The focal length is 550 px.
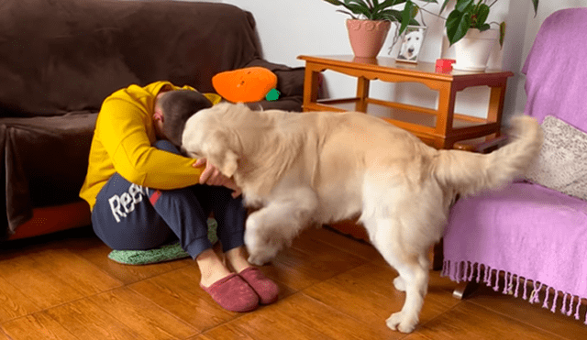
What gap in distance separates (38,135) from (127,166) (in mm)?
496

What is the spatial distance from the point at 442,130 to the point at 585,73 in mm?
559

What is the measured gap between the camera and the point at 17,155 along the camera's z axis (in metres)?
2.01

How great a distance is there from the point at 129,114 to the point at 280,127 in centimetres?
55

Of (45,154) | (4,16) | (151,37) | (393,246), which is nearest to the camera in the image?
(393,246)

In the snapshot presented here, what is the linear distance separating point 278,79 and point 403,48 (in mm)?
752

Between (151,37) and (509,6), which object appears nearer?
(509,6)

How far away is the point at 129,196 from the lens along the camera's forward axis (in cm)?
197

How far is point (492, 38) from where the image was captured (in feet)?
7.38

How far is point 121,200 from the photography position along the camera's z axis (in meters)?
1.99

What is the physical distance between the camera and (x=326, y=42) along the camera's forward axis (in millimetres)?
3129

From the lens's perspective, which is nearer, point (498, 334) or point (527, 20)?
point (498, 334)

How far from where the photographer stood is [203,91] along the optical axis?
3180mm

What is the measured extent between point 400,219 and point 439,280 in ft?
1.92

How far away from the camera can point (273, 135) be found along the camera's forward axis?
1.77 m

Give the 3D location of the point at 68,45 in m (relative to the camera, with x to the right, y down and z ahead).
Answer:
(-1.09, -0.60, 2.66)

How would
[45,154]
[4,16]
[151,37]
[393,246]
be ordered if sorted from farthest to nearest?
[151,37] > [4,16] > [45,154] > [393,246]

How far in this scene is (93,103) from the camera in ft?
8.78

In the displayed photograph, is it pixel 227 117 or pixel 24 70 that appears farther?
pixel 24 70

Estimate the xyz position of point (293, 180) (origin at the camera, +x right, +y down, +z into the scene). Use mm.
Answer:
(1, 35, 1766)

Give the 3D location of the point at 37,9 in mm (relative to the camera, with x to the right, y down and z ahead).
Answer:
(-1217, -762, 2617)

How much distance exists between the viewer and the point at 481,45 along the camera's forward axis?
222cm

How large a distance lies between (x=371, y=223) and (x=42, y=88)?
170 cm
